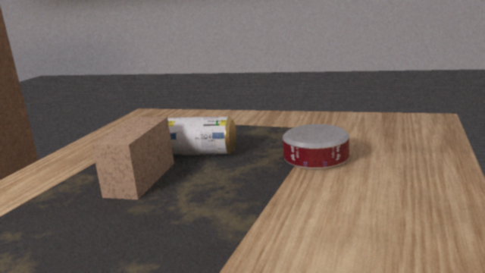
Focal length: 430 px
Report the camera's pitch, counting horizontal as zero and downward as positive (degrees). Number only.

19

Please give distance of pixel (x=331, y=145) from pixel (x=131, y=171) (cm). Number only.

23.6

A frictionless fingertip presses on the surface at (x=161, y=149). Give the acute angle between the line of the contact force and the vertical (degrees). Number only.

90

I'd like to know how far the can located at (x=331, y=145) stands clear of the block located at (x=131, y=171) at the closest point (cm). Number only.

14.9

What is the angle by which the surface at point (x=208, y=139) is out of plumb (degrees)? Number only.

8

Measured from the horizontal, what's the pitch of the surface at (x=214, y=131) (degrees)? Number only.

58

